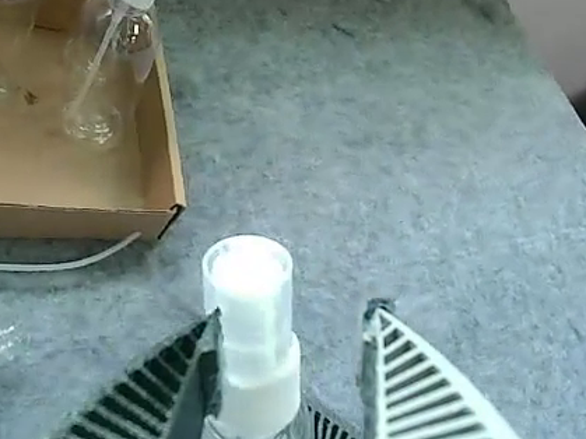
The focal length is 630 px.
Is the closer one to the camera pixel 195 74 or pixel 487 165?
pixel 195 74

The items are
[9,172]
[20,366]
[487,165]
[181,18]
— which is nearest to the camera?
[20,366]

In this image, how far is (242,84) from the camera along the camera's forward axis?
0.46 metres

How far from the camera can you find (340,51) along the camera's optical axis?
53.9 centimetres

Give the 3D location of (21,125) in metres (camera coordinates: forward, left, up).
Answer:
(0.359, 0.158, 0.055)

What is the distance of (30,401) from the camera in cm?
28.9

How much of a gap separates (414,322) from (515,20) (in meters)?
0.43

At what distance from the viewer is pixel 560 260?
20.91 inches

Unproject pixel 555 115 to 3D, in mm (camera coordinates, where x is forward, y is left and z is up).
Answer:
(645, -254, 100)

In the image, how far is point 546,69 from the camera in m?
0.69

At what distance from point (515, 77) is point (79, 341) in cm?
50.6

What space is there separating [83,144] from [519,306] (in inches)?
12.98

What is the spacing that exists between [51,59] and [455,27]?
0.41 m

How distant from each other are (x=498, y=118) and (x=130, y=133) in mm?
356

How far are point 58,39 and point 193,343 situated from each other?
33.5cm

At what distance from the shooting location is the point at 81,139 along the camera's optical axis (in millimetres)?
371

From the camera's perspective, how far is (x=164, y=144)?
0.35m

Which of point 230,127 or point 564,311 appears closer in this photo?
point 230,127

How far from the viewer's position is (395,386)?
10.4cm

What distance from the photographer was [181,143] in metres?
0.41

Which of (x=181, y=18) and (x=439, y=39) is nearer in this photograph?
(x=181, y=18)

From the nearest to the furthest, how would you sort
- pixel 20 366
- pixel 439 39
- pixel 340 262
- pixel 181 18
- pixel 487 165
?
pixel 20 366 < pixel 340 262 < pixel 181 18 < pixel 487 165 < pixel 439 39

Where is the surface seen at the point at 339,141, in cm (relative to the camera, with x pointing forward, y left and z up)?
(48.1, -3.4, 5.8)
